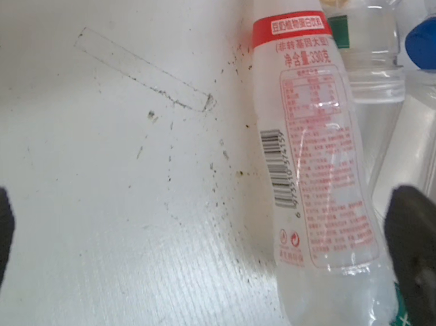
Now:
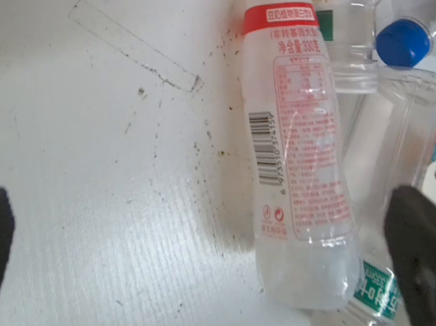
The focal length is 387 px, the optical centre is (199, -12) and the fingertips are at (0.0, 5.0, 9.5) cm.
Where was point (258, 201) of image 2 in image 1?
[275, 224]
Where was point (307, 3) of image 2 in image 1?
[315, 11]
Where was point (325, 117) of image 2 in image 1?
[339, 132]
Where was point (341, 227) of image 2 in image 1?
[364, 253]
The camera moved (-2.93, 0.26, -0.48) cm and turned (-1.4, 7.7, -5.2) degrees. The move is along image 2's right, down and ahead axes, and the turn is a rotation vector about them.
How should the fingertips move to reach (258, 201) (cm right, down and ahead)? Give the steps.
Match in image 1: (275, 224)
Lens distortion: small
With the camera's turn undone = (275, 224) rotated by (1.4, -7.7, 5.2) degrees = (201, 212)
Disparity in x = 201 - 258 = -57 px
Pixels from centre = 201 - 199 = 2 px
Depth = (focal length · move right - pixels from centre · move ahead) / disparity = (387 · (-2.93) - 2 · (-0.48)) / (-57) = (-1133.91 - (-0.96)) / (-57) = -1132.95 / (-57) = 19.9 cm
Right of the camera ≈ 3.0 cm
Down from the camera ≈ 10.3 cm
From the fingertips = (right, down, depth) - fingertips = (3.0, 10.3, 19.9) - (0.0, 5.0, 9.5) = (3.0, 5.3, 10.4) cm
Would closing now pinch that exact spot? no
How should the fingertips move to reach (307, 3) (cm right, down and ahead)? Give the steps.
Match in image 1: (315, 11)
Lens distortion: small
With the camera's turn undone = (315, 11) rotated by (1.4, -7.7, 5.2) degrees = (258, 9)
Disparity in x = 258 - 307 = -49 px
Pixels from centre = 258 - 199 = 59 px
Depth = (focal length · move right - pixels from centre · move ahead) / disparity = (387 · (-2.93) - 59 · (-0.48)) / (-49) = (-1133.91 - (-28.32)) / (-49) = -1105.59 / (-49) = 22.6 cm
Right of the camera = (x - centre x) · depth / focal length = (307 - 199) · 22.6 / 387 = 6.3 cm
Down from the camera = (y - centre y) · depth / focal length = (3 - (-12)) · 22.6 / 387 = 0.9 cm
From the fingertips = (right, down, depth) - fingertips = (6.3, 0.9, 22.6) - (0.0, 5.0, 9.5) = (6.3, -4.1, 13.1) cm
Would closing now pinch that exact spot? no
